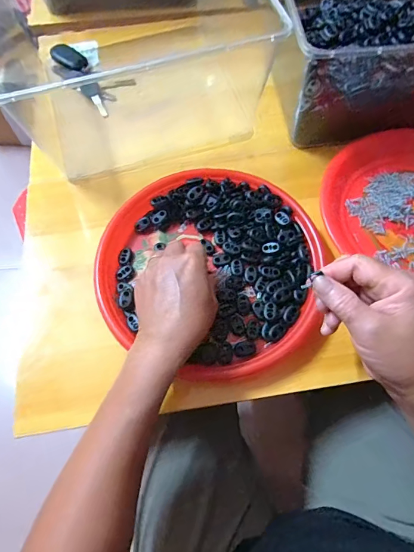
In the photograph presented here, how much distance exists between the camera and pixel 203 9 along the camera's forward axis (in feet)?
1.89

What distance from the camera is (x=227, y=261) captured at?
0.40 m

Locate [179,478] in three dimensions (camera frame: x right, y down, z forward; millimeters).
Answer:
(-30, 221, 394)

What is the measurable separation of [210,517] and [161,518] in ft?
0.17

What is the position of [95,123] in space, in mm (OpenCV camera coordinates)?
(-154, -210, 498)

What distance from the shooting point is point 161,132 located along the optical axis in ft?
1.65

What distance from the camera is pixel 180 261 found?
319mm

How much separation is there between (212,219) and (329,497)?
0.33m

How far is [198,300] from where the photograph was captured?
12.24 inches

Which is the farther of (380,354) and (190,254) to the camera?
(190,254)

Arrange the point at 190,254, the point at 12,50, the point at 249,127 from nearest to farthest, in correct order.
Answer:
the point at 190,254, the point at 249,127, the point at 12,50

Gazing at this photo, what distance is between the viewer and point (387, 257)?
40.7 cm

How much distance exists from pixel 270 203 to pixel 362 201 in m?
0.12

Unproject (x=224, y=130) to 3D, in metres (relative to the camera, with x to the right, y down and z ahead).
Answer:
(0.023, -0.198, 0.492)

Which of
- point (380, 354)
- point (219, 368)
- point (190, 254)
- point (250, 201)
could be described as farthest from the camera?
point (250, 201)

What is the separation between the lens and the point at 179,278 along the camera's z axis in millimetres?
313

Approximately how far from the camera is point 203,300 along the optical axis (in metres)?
0.31

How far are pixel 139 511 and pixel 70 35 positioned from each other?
686 millimetres

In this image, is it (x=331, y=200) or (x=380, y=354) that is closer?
(x=380, y=354)

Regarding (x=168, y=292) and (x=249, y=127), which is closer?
(x=168, y=292)

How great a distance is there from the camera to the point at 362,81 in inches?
15.60

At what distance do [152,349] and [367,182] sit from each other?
13.20 inches

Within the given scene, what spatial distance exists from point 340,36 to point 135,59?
303mm
